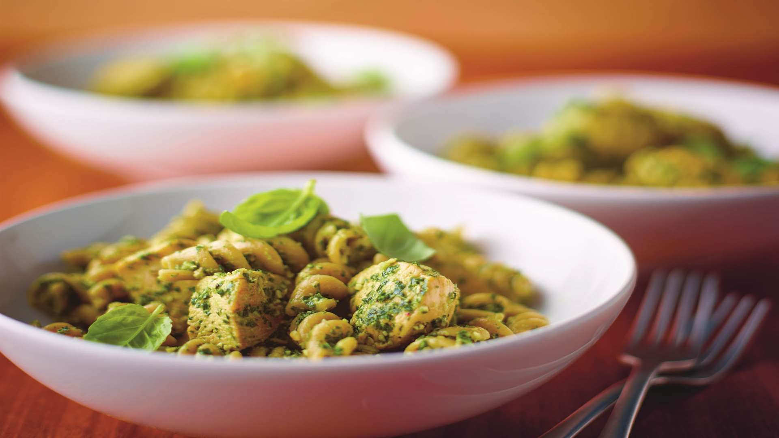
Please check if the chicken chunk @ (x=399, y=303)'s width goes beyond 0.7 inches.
yep

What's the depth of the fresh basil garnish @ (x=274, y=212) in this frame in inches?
16.8 inches from the camera.

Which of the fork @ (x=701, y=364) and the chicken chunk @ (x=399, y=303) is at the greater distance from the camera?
The fork is more distant.

